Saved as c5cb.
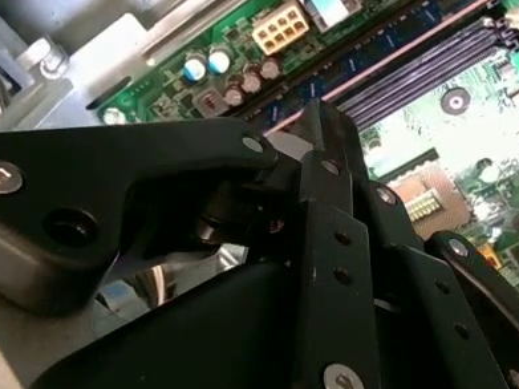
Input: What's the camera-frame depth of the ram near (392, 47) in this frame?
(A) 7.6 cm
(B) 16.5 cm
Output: (B)
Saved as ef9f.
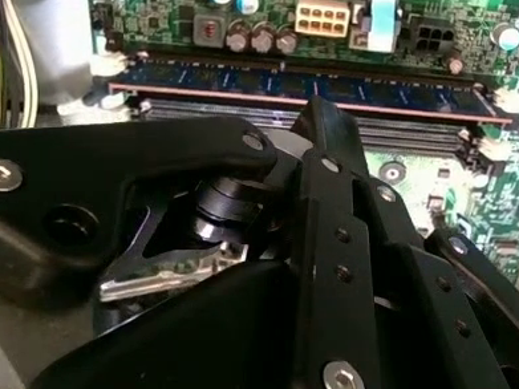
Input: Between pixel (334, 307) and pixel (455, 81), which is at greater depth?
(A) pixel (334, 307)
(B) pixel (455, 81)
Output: (B)
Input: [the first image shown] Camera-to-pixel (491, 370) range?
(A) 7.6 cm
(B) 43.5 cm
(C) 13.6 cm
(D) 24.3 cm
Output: (A)
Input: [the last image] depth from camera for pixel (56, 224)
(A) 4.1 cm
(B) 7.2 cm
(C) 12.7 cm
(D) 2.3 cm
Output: (B)
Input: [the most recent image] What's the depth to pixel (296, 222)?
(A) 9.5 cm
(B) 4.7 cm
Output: (A)
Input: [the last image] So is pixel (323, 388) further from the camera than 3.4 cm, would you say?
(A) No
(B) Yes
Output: (B)
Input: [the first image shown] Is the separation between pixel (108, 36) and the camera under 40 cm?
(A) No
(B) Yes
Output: (B)
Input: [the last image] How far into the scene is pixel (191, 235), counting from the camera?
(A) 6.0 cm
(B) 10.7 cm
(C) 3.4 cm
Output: (B)
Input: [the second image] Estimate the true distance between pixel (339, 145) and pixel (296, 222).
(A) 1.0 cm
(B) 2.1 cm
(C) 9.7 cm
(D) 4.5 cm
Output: (D)
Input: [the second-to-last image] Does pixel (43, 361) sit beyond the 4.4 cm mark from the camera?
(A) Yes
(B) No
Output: (A)
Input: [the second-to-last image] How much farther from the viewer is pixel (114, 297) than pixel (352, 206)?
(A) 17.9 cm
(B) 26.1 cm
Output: (A)
